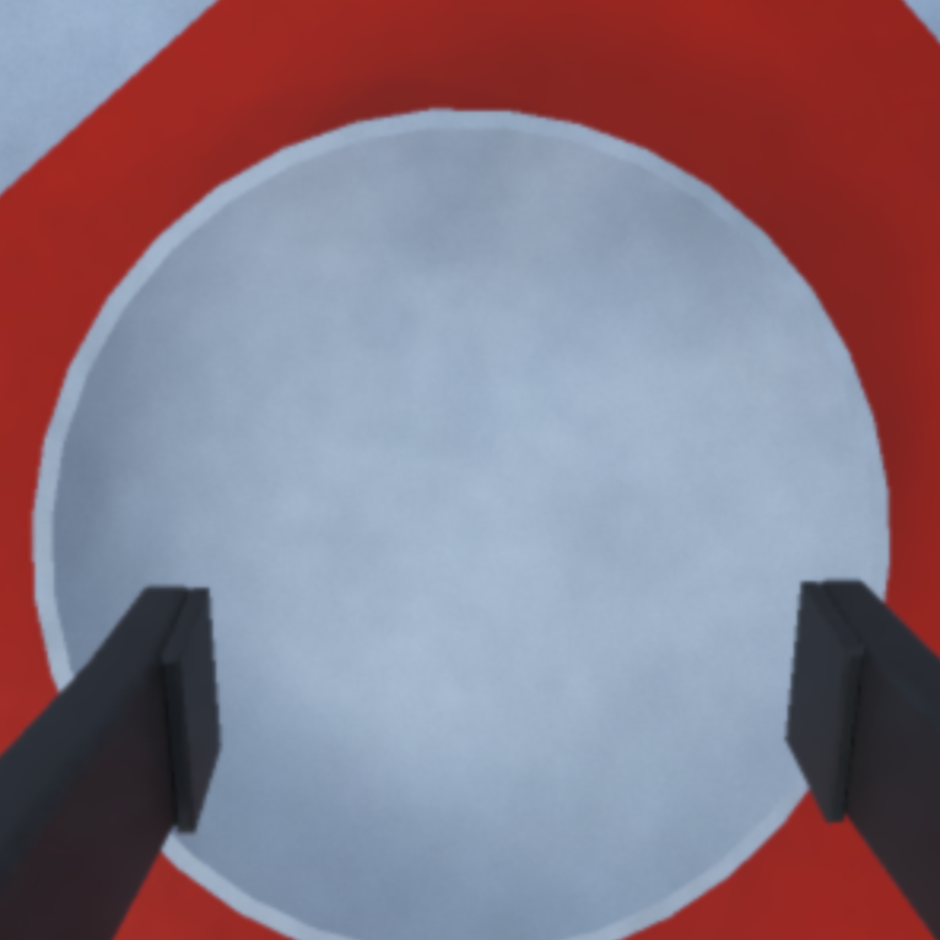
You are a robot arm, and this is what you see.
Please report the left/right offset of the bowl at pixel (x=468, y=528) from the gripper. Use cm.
left by 0.3
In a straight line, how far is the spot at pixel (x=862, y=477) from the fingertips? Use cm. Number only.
9.5
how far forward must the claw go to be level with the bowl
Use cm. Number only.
8.2
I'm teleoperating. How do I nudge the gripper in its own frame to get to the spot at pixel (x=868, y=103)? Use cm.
right by 8.0, up by 6.1, forward by 12.1
